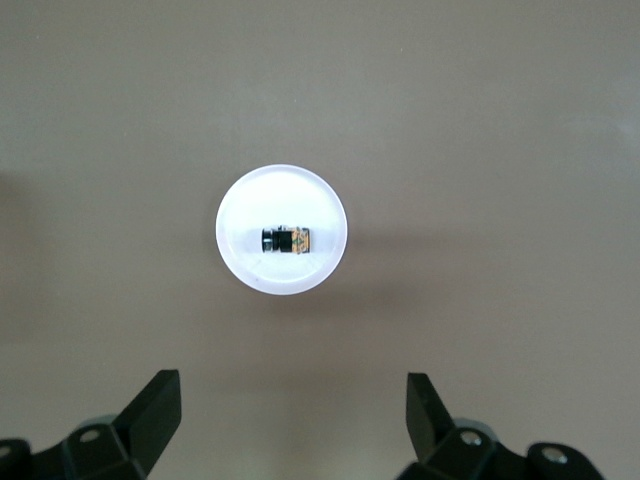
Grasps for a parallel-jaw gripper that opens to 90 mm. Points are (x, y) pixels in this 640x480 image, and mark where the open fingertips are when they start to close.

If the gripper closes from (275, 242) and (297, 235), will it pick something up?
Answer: No

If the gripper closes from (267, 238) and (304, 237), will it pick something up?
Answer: No

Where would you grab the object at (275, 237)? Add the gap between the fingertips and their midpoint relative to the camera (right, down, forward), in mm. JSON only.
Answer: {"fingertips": [[284, 256], [287, 219]], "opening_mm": 54, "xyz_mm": [-53, -5, 557]}

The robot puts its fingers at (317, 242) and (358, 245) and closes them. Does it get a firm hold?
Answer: Yes

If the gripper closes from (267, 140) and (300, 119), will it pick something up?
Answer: No

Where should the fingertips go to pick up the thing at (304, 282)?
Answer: [[317, 216], [350, 195]]

